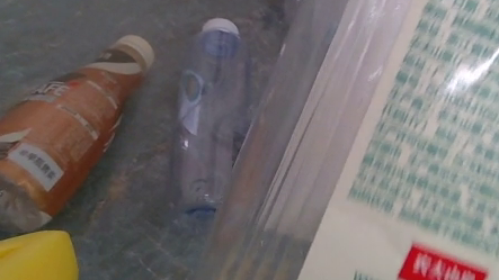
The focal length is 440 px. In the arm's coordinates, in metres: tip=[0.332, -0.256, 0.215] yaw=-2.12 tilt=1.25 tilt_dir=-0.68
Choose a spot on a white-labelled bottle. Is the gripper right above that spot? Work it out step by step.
White-labelled bottle: pixel (464, 100)
Spot straight below the gripper: (295, 253)
Error right in the image ~ 0.008 m
Error up in the image ~ 0.002 m
Image right, in the arm's axes = (cos(yaw), sin(yaw)) = (cos(-2.12), sin(-2.12)) = (-0.522, -0.853)
Image up, in the arm's axes = (-sin(yaw), cos(yaw)) = (0.853, -0.522)
Move = error right * image right + error up * image up = 0.008 * (-0.522, -0.853) + 0.002 * (0.853, -0.522) = (-0.002, -0.008) m
New position = tip + move = (0.332, -0.256) + (-0.002, -0.008) = (0.330, -0.264) m
Distance to move = sqrt((-0.002)**2 + (-0.008)**2) = 0.008 m
Lined up (within 0.02 m)? 0.008 < 0.02, so yes
